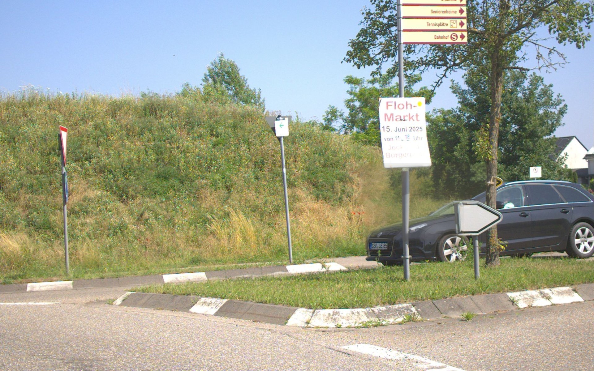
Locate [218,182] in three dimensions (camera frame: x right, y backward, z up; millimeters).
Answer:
(-2020, -27887, -21)

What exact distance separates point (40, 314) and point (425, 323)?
466 cm

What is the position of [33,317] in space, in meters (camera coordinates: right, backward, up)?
(-2.94, -11.94, -1.52)

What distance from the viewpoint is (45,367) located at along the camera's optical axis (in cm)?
826

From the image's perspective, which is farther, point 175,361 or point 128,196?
point 128,196

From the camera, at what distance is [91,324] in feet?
36.2

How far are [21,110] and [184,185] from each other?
20.5 ft

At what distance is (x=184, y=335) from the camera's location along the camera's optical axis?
992cm

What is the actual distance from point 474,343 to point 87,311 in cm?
512

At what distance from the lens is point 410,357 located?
850cm

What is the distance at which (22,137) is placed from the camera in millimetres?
29527

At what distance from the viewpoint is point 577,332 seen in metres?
9.62

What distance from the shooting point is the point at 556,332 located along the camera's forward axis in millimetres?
9684

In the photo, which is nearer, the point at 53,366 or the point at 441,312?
the point at 53,366

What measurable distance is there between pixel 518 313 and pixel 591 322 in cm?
110

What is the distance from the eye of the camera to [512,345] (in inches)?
354

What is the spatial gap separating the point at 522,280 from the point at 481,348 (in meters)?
3.56

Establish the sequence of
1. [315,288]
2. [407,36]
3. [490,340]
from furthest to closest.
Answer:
[407,36]
[315,288]
[490,340]

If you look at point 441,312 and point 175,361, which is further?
point 441,312

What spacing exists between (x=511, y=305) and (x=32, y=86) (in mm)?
23634

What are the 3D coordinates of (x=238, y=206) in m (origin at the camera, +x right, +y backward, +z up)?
(-1.45, -27.32, -0.64)

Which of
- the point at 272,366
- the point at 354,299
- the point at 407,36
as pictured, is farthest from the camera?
the point at 407,36

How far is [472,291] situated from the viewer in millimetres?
11922
